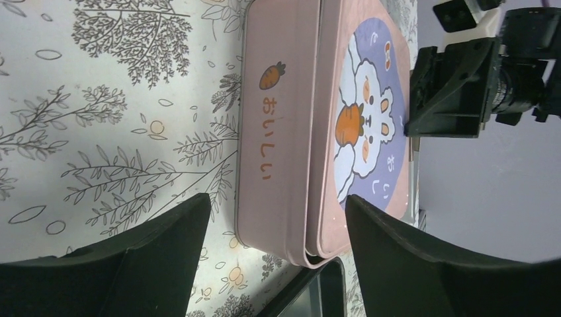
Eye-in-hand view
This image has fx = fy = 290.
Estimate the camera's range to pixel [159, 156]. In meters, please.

Its depth is about 0.151 m.

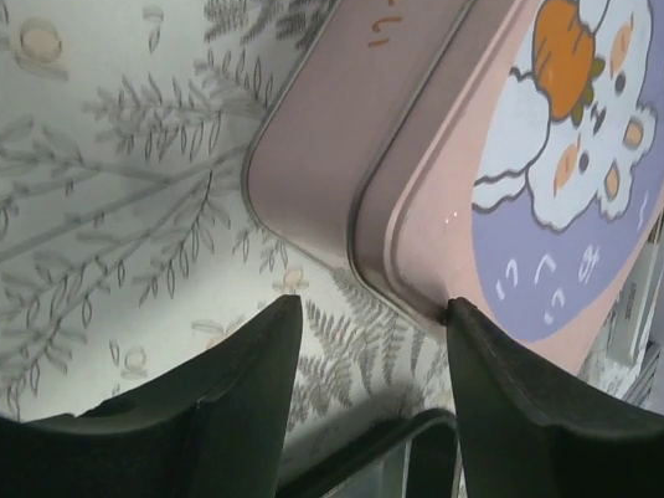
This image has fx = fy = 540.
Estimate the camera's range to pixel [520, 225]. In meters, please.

Its depth is about 0.165 m.

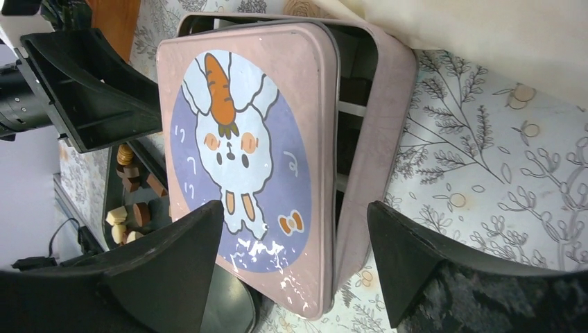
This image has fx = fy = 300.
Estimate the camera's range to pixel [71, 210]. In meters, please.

Its depth is about 0.714 m.

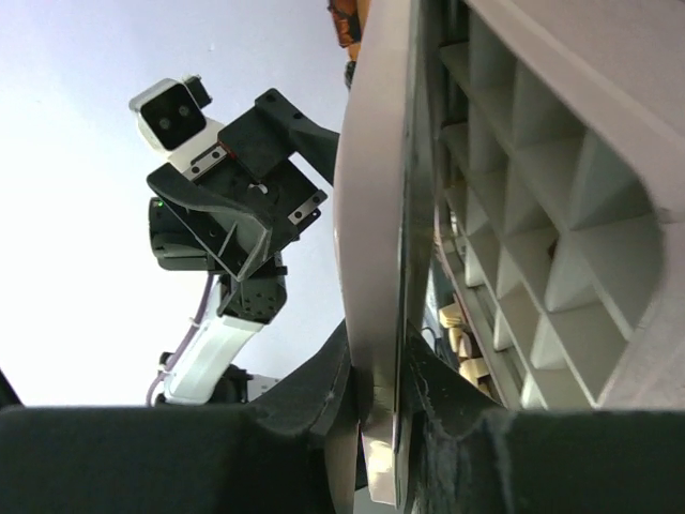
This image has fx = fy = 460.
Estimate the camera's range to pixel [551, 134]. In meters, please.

Its depth is about 0.156 m.

